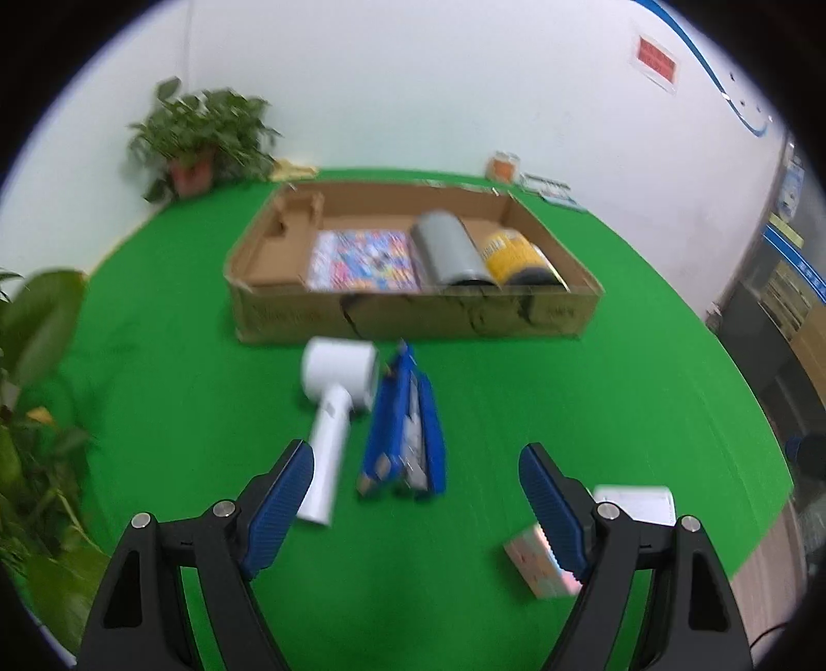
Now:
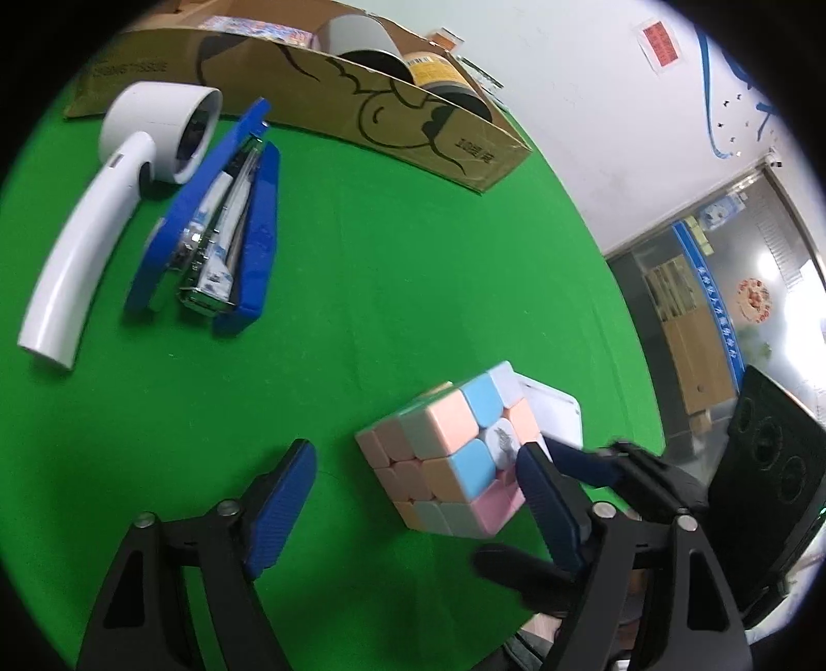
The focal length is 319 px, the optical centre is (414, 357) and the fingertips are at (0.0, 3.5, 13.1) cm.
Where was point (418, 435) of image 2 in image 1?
[532, 541]
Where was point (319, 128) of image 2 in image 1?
[444, 334]
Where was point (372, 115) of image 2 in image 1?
[478, 315]
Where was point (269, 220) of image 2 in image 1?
[438, 436]
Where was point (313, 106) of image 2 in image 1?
[435, 324]
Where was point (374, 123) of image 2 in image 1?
[481, 320]
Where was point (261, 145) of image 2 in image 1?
[416, 380]
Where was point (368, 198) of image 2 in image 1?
[494, 386]
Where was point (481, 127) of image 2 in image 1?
[558, 297]
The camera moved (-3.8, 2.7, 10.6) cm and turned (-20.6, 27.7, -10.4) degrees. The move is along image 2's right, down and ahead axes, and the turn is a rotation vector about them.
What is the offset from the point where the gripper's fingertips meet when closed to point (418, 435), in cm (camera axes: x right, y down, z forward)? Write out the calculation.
Match in image 1: (532, 541)
Lens distortion: too large to triangulate
Depth: about 11.2 cm
Right of the camera = (x - centre x) * depth / focal length = (418 - 414) * 11.2 / 319 = 0.1 cm
Down from the camera = (y - centre y) * depth / focal length = (435 - 357) * 11.2 / 319 = 2.7 cm
Offset = (right, down, depth) - fingertips = (0.1, 2.7, 11.2) - (0.0, 3.5, 13.1) = (0.1, -0.8, -1.9) cm
Is that point where the fingertips would close? maybe
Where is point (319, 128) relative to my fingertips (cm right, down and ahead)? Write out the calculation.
Match in image 1: (444, 334)
Lens distortion: too large to triangulate
Depth: about 19.3 cm
Right of the camera: about -7.4 cm
Down from the camera: about -17.8 cm
Offset = (right, down, depth) - fingertips = (-7.4, -17.8, 19.3) - (0.0, 3.5, 13.1) = (-7.4, -21.3, 6.2) cm
Is that point where the fingertips would close? no
